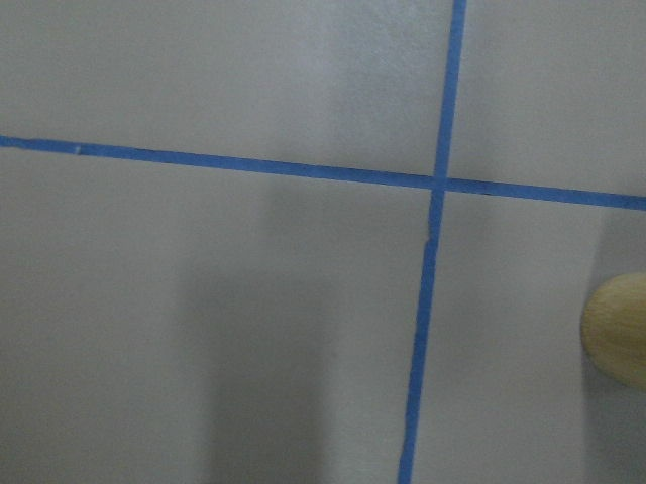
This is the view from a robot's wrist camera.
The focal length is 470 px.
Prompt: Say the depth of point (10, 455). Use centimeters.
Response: That's 36.5 centimeters.

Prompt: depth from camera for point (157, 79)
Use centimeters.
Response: 37.2 centimeters.

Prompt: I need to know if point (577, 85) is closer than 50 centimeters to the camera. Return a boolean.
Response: true

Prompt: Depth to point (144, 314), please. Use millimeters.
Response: Somewhere near 363 millimeters.

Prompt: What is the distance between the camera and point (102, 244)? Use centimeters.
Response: Around 36.8 centimeters.

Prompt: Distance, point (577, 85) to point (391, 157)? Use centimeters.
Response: Approximately 14.8 centimeters.

